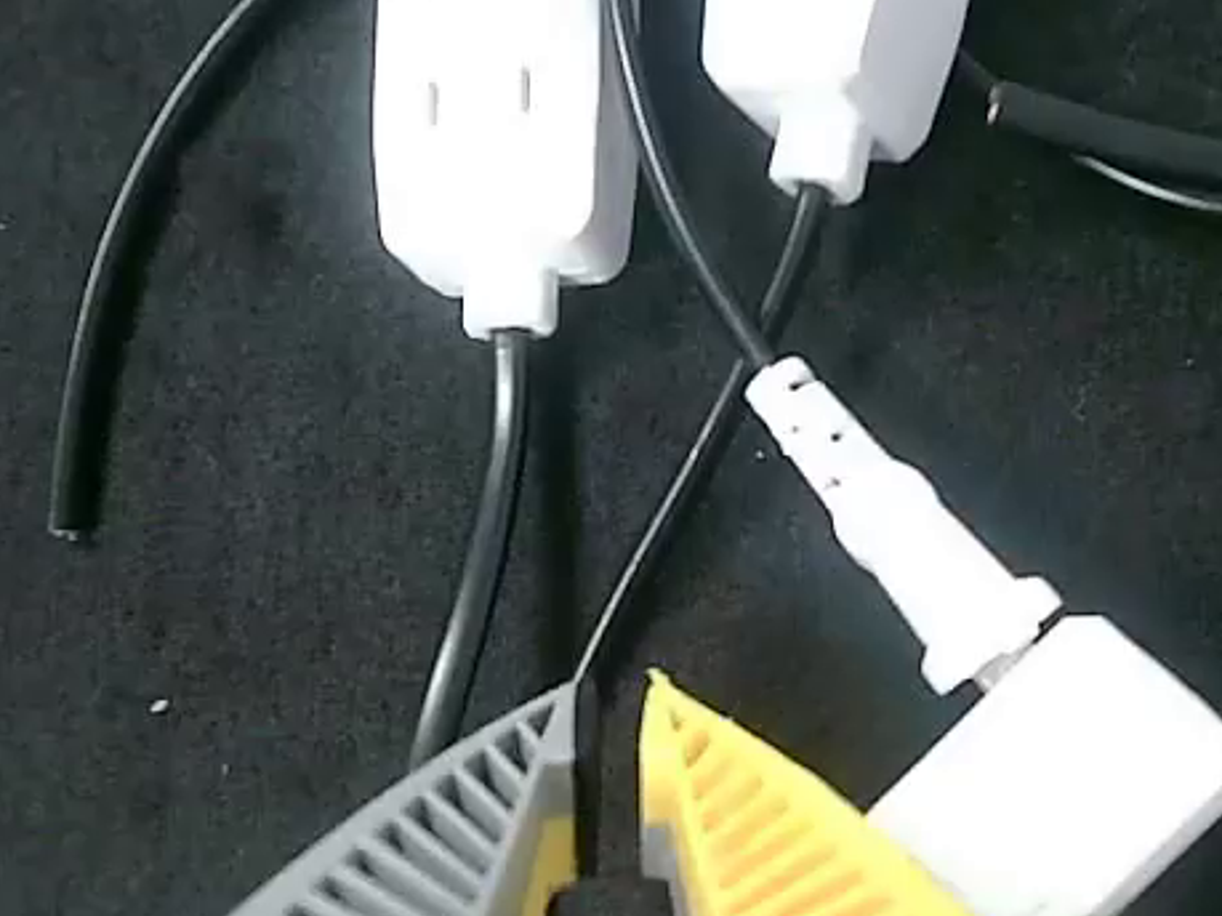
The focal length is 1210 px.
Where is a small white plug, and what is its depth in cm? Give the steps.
Position in the image: (970, 611)
Edges: (778, 443), (1012, 656)
Size in the image = √((1012 - 778)² + (656 - 443)²) = 316 px
Physical size ≈ 3.4 cm
Distance from the camera = focal length · physical size / size in the image = 1210 · 3.4 / 316 = 13.0 cm
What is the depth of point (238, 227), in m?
0.18
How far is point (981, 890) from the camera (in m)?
0.11
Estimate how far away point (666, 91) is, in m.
0.16
